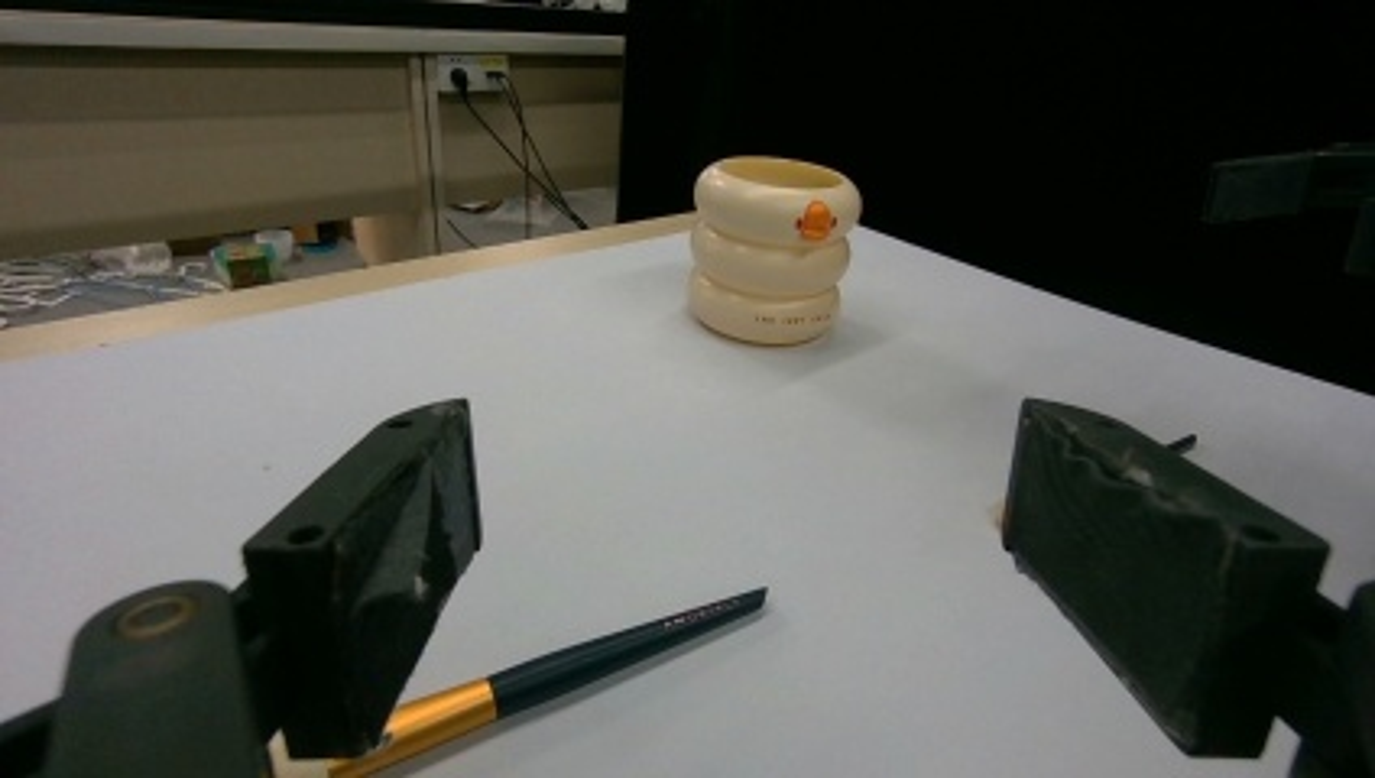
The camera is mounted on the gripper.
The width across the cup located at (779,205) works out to 9.5 centimeters.
